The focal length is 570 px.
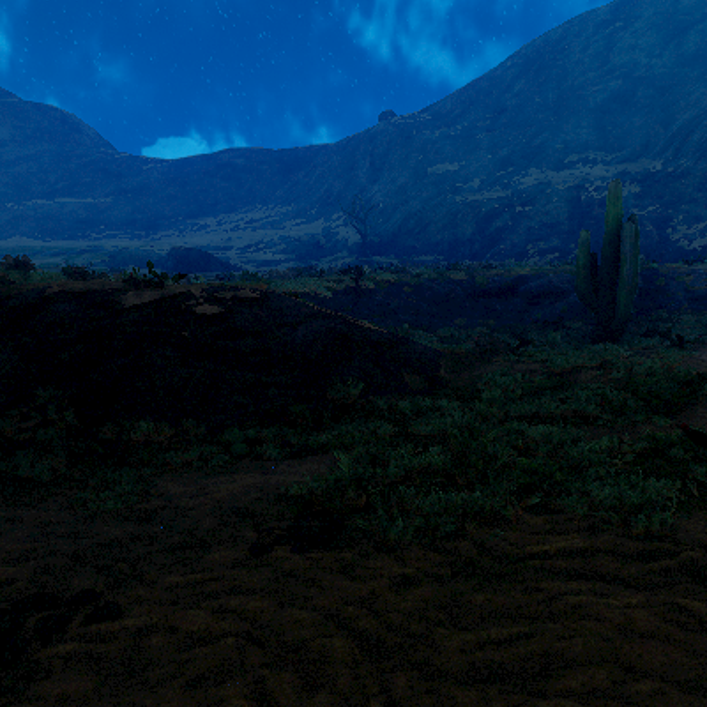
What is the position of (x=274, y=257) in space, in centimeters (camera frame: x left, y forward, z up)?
(918, 6544, 1053)

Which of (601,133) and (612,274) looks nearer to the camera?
(612,274)

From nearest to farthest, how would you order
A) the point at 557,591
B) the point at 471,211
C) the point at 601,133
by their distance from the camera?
1. the point at 557,591
2. the point at 471,211
3. the point at 601,133

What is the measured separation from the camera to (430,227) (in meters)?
58.7

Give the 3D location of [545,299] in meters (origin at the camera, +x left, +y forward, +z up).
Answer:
(-7.33, 23.39, 1.92)

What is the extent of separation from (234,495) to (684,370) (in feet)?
21.0

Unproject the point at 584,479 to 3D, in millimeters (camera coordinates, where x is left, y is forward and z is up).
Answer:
(-1508, 3827, -855)

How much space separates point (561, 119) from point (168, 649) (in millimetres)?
79078

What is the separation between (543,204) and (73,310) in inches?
1972

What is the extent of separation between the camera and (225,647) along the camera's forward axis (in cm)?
188

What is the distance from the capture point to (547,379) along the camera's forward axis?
8.90 metres

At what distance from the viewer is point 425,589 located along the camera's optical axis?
2.31 m

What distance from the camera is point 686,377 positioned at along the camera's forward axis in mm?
7511

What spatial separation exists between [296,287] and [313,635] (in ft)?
62.1

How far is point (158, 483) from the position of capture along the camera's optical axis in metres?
4.80

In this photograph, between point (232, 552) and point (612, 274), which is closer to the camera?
point (232, 552)

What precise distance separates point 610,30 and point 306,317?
87363 millimetres

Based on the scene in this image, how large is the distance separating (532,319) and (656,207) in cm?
3004

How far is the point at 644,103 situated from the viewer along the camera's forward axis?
6770 cm

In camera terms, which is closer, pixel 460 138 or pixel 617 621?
pixel 617 621

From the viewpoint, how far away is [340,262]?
51.5 meters

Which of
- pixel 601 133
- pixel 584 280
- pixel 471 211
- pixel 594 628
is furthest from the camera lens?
pixel 601 133

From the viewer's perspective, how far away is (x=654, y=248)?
40857 millimetres
